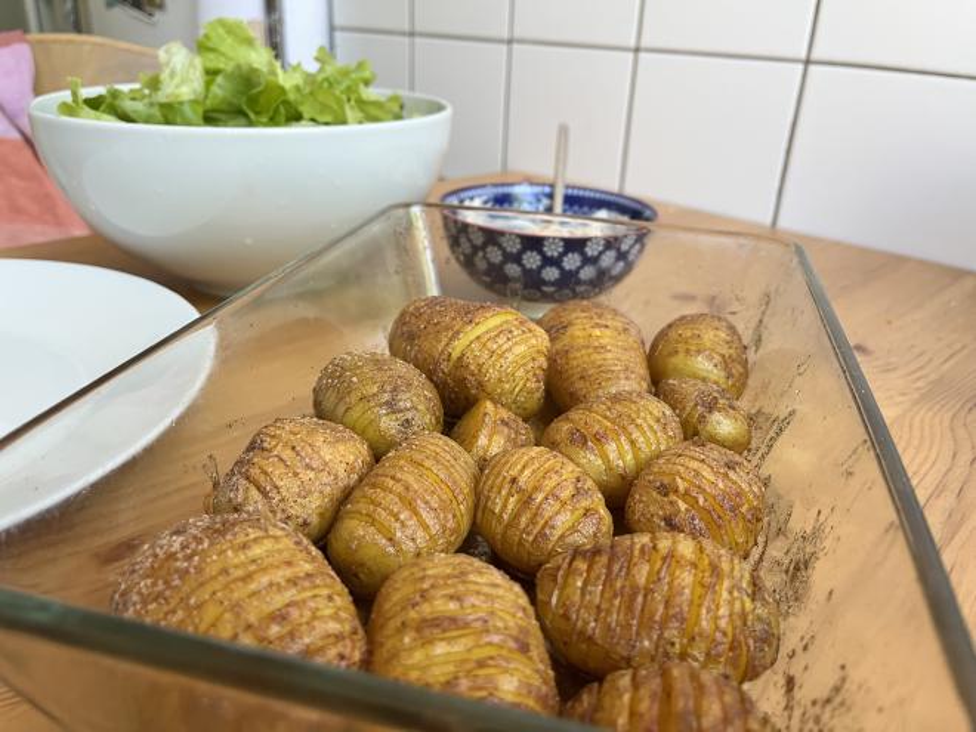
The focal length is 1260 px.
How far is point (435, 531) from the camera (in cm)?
55.4
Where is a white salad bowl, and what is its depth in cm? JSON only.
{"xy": [237, 182], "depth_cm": 75.2}
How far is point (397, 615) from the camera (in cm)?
50.3
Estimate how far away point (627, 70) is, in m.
1.182
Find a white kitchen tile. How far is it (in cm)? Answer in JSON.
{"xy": [712, 132], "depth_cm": 113.8}
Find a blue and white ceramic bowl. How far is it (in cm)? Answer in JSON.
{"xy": [544, 240], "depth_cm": 76.4}
